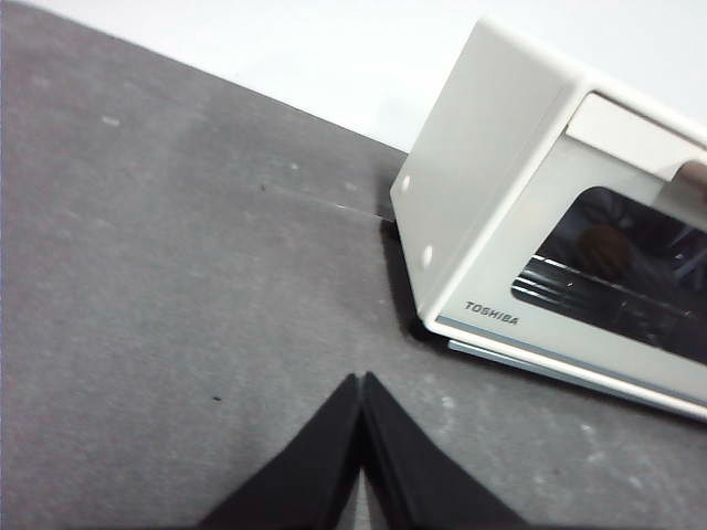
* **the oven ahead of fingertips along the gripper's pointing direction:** 18.4 cm.
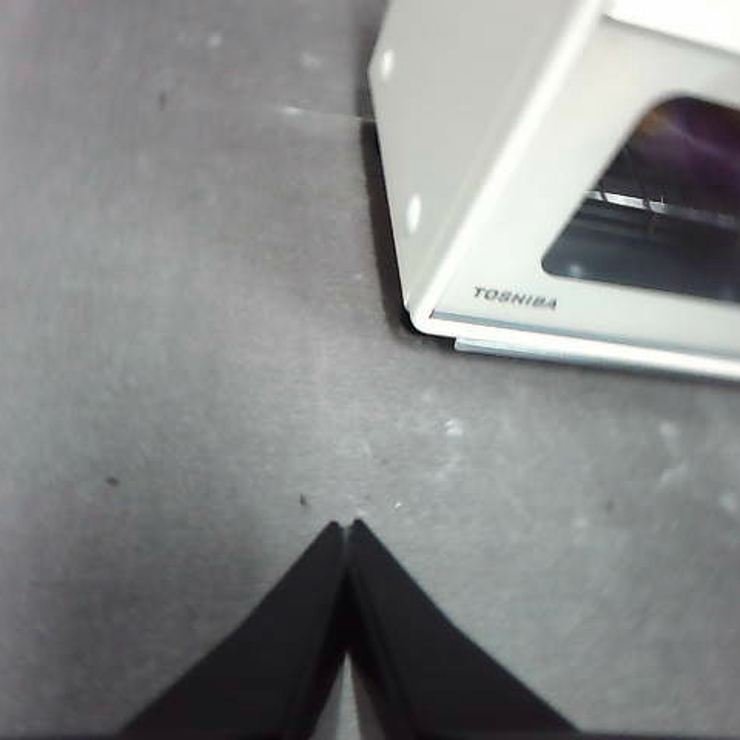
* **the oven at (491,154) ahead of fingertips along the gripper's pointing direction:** 16.2 cm.
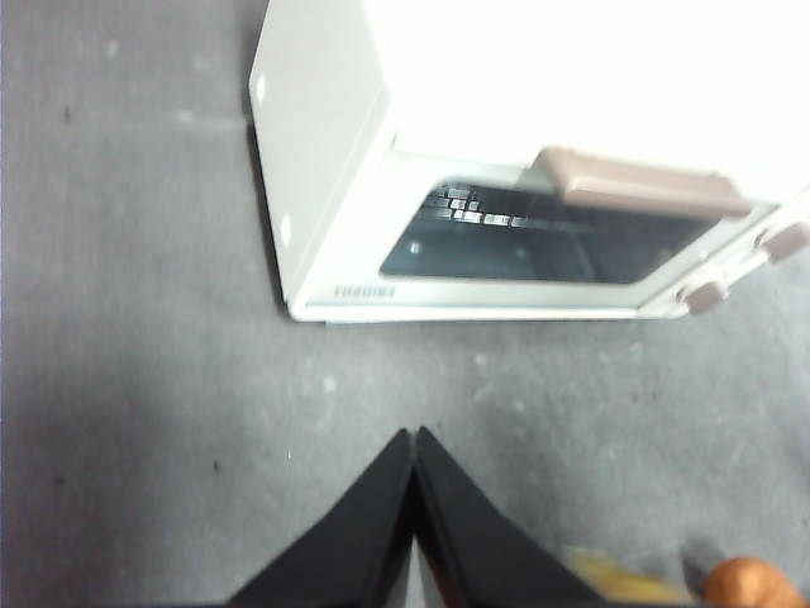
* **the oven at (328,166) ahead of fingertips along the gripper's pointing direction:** 18.9 cm.
